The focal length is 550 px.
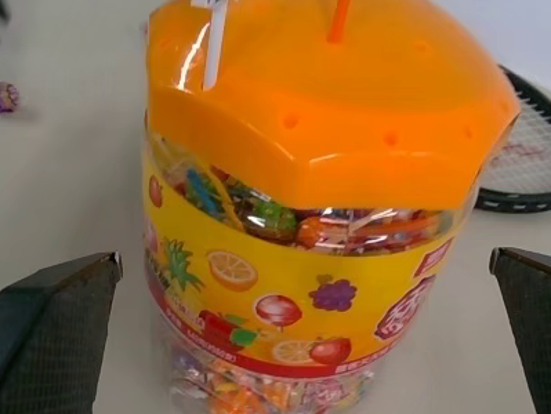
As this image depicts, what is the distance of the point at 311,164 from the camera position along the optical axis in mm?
160

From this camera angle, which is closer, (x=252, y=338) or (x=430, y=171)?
(x=430, y=171)

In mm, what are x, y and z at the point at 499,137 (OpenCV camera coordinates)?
(76, -24, 186)

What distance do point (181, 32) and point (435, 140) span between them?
91mm

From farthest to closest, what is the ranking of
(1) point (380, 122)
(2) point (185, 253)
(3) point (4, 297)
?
(2) point (185, 253), (1) point (380, 122), (3) point (4, 297)

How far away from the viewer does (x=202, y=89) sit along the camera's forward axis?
0.171 meters

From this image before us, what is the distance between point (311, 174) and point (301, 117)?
1.7 cm

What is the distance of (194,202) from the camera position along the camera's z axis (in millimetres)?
197

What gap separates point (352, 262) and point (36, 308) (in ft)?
0.427

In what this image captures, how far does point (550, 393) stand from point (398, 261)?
0.372 feet

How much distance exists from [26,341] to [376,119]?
12.0cm

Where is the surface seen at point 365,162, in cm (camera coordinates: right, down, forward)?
(2.6, -1.3, 16.2)

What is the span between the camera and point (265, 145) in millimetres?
163

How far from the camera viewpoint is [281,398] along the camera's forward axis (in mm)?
258

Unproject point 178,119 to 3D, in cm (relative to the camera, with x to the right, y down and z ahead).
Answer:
(-3.2, -2.9, 18.0)

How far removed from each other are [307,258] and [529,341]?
0.102 m

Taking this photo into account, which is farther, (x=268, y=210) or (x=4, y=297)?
(x=268, y=210)

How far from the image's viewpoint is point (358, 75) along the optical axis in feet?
0.550

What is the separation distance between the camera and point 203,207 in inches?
7.66

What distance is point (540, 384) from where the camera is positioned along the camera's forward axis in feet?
0.277

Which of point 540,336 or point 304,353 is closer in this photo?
point 540,336

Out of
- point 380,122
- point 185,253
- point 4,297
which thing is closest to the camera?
point 4,297

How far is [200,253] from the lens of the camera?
0.207m
